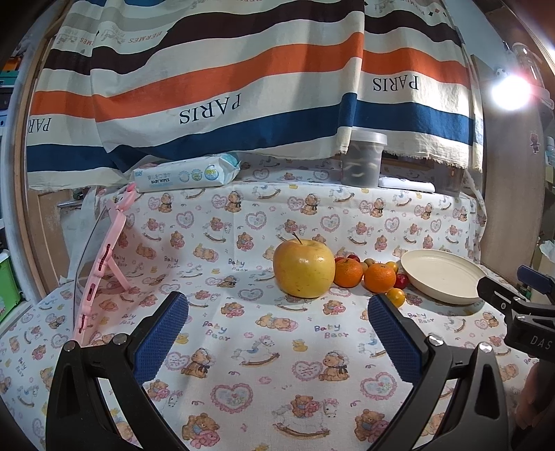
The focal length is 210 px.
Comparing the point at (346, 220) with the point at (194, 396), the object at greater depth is the point at (346, 220).
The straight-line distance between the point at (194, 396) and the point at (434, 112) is 57.6 cm.
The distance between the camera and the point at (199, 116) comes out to 32.9 cm.
